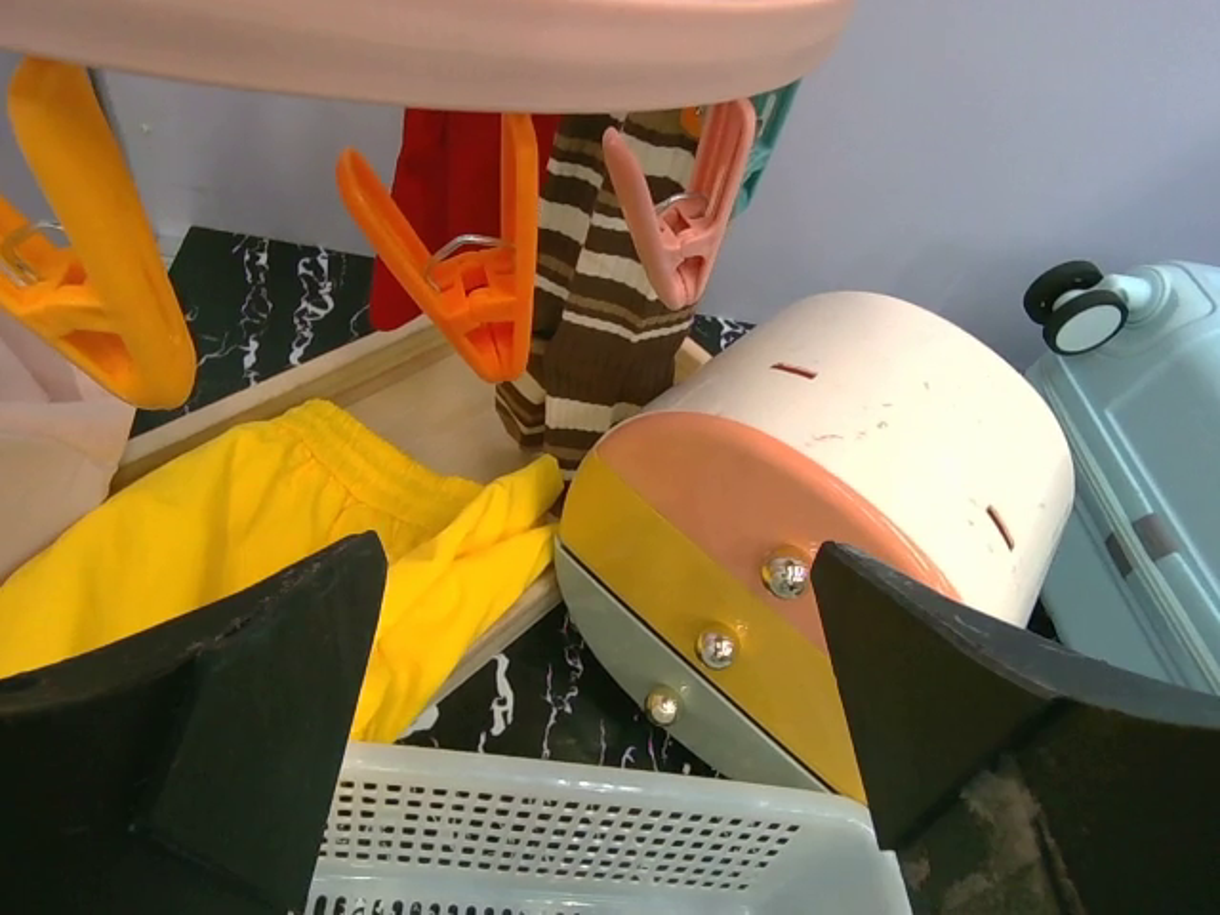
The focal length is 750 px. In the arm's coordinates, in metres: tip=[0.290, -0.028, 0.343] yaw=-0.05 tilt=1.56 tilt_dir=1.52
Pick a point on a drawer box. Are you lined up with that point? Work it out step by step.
Drawer box: pixel (839, 479)
Spot straight below the gripper: (459, 868)
Gap right in the picture ≈ 0.116 m
Gap up in the picture ≈ 0.106 m
Picture right, in the arm's axes = (cos(yaw), sin(yaw)) = (cos(-0.05), sin(-0.05)) = (0.999, -0.050)
Picture up, in the arm's axes = (-sin(yaw), cos(yaw)) = (0.050, 0.999)
Move = gap right × picture right + gap up × picture up = 0.116 × (0.999, -0.050) + 0.106 × (0.050, 0.999) = (0.121, 0.100) m
Goal = tip + move = (0.290, -0.028) + (0.121, 0.100) = (0.411, 0.072) m
Distance to move = √(0.121² + 0.100²) = 0.157 m
Lined up (within 0.02 m)? 0.157 ≥ 0.02, so no
